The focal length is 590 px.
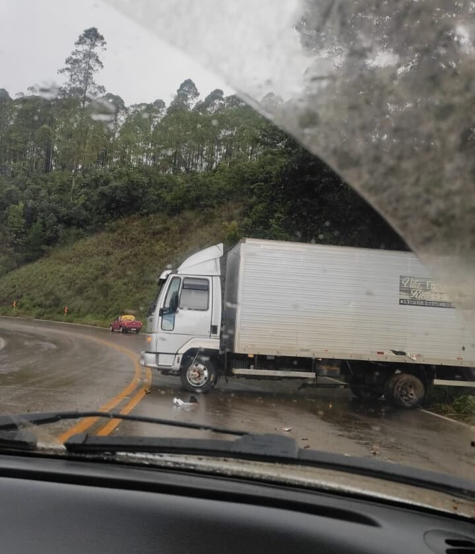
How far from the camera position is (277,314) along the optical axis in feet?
36.2

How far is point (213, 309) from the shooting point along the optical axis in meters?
11.1

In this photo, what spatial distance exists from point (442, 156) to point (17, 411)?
6.35 m

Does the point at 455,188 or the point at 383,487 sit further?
the point at 455,188

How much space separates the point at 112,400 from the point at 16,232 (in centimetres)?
3015

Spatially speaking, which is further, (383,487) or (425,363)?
(425,363)

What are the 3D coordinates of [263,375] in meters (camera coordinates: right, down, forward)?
(0.49, 1.86, 11.02)

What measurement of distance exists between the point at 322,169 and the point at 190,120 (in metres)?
2.98

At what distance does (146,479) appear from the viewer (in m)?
2.36

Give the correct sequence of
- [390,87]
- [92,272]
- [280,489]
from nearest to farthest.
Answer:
[280,489], [390,87], [92,272]

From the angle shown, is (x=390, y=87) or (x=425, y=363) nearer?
(x=390, y=87)

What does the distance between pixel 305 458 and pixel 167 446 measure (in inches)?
24.2

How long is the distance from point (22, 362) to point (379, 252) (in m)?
8.99

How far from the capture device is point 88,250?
119ft

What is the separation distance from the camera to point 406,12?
7082 mm

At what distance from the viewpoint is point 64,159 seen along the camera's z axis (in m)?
15.3

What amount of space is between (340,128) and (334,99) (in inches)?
17.3

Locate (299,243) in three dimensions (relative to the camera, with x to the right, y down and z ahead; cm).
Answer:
(118, -64, 1107)

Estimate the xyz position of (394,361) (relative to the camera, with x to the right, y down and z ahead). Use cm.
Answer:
(294, 159, 1100)

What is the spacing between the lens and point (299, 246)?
1098 centimetres

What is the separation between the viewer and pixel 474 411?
9.70 meters

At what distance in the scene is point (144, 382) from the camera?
11414 millimetres

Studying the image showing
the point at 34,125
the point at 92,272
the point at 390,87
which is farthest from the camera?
the point at 92,272
